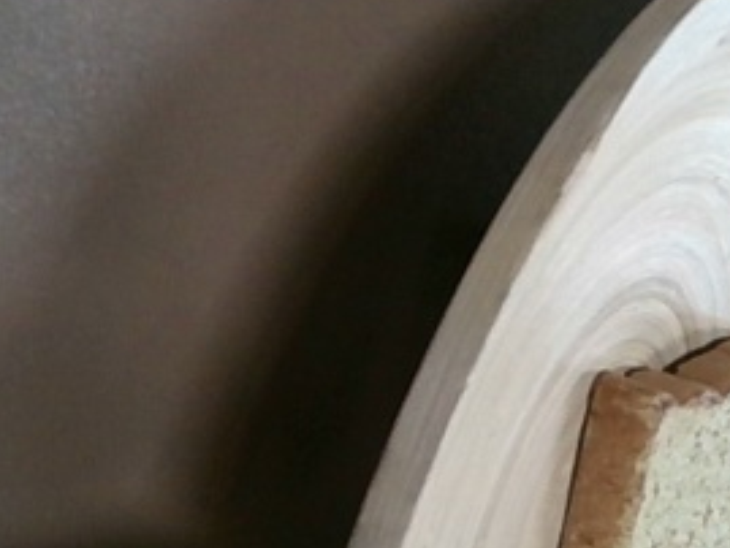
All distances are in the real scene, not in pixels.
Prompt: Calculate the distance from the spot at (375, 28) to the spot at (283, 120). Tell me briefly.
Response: Roughly 26 mm in a straight line.

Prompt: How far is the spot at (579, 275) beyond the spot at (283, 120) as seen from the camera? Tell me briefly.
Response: The spot at (579, 275) is 51 mm farther back.

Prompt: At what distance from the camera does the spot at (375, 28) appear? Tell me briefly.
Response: Its depth is about 177 mm.

